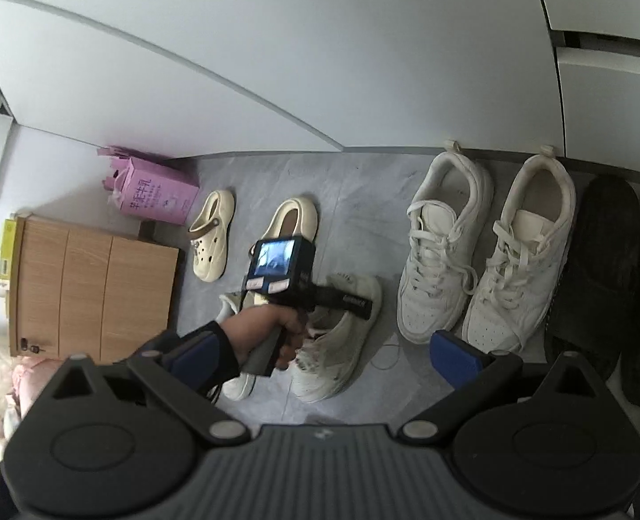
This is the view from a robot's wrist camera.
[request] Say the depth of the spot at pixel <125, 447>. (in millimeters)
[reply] 46 millimeters
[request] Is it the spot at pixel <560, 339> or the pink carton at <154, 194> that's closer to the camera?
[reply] The spot at pixel <560, 339>
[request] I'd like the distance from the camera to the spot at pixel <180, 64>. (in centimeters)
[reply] 29.1 centimeters
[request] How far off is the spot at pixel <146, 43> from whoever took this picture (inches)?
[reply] 9.7 inches
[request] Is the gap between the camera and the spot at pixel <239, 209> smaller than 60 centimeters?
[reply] No
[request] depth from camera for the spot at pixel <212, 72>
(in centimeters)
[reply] 31.1 centimeters
